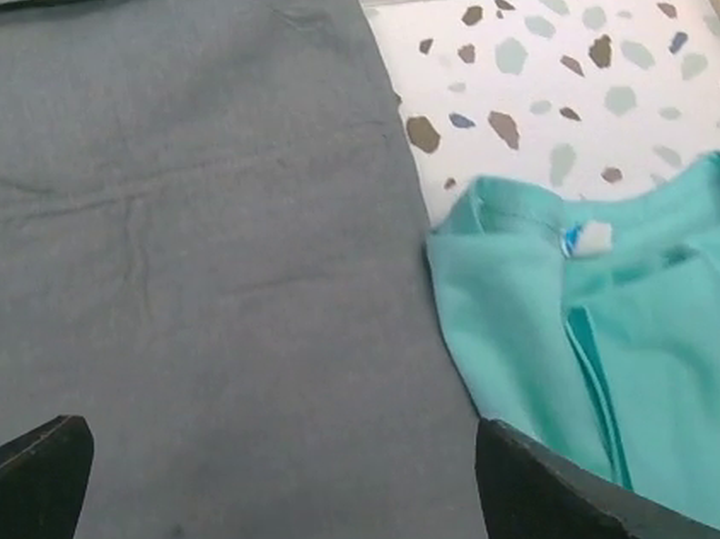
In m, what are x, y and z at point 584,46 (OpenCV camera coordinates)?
(0.111, -0.110, 0.346)

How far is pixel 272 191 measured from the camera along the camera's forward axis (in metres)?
0.26

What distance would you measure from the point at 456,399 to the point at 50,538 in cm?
16.2

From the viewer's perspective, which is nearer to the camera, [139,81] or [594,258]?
[139,81]

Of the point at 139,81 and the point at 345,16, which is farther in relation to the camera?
the point at 345,16

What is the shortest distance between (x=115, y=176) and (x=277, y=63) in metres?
0.08

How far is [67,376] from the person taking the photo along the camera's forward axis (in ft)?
0.72

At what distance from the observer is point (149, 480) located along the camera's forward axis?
0.698 ft

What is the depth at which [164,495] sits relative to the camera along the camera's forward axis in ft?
0.70

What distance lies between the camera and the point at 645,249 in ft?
1.02

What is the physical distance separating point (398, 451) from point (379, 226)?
86 mm

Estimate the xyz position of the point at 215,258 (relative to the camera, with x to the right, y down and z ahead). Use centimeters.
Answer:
(-5.3, -0.4, 24.4)

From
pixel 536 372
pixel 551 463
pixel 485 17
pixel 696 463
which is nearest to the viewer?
pixel 551 463

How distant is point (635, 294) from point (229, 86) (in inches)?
7.20

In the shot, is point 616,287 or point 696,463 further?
point 616,287

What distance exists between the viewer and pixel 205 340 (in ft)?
0.77

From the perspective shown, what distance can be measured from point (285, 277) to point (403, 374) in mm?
57

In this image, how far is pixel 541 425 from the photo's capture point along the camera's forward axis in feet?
0.81

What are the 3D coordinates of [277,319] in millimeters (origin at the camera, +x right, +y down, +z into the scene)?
(-31, 19, 242)

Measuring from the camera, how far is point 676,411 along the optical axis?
10.70 inches

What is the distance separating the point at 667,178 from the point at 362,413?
0.20 m

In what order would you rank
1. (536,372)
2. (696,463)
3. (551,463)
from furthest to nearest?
1. (696,463)
2. (536,372)
3. (551,463)

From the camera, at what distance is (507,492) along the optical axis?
0.407 feet
